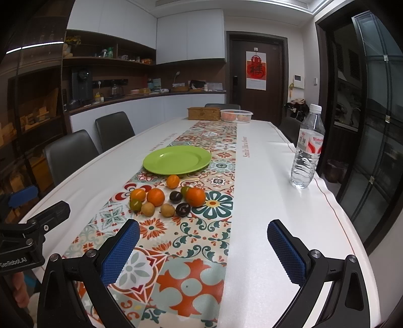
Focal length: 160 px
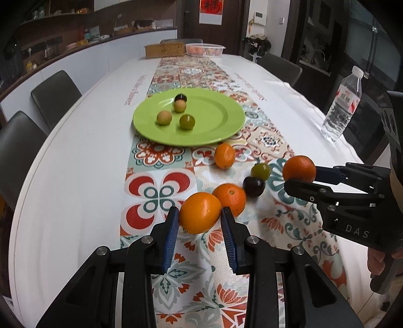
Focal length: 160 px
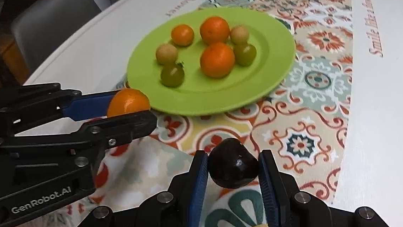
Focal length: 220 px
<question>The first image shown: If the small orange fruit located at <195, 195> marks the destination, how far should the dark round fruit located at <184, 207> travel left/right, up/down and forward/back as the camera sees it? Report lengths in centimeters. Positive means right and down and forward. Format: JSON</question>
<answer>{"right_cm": 2.1, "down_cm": -2.2, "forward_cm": 1.3}</answer>
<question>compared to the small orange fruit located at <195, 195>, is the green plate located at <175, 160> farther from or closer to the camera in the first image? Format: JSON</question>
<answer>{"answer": "farther"}</answer>
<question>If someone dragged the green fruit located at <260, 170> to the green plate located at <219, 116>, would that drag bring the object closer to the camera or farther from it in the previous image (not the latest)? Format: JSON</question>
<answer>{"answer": "farther"}</answer>
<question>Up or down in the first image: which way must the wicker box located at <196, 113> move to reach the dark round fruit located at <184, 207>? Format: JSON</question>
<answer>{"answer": "down"}</answer>
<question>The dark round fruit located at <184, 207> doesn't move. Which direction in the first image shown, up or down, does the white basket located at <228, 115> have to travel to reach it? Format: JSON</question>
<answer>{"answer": "down"}</answer>
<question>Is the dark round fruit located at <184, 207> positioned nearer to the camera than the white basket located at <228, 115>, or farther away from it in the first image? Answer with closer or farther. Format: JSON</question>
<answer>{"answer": "closer"}</answer>
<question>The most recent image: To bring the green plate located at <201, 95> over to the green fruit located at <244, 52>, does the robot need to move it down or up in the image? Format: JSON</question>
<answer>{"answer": "up"}</answer>
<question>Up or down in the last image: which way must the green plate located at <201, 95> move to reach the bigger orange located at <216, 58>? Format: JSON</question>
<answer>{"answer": "up"}</answer>
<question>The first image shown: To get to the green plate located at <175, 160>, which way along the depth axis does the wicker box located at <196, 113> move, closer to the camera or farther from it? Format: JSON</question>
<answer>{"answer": "closer"}</answer>
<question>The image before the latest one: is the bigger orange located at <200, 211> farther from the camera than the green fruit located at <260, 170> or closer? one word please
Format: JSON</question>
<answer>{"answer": "closer"}</answer>
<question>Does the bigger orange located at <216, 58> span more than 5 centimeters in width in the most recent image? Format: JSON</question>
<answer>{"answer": false}</answer>
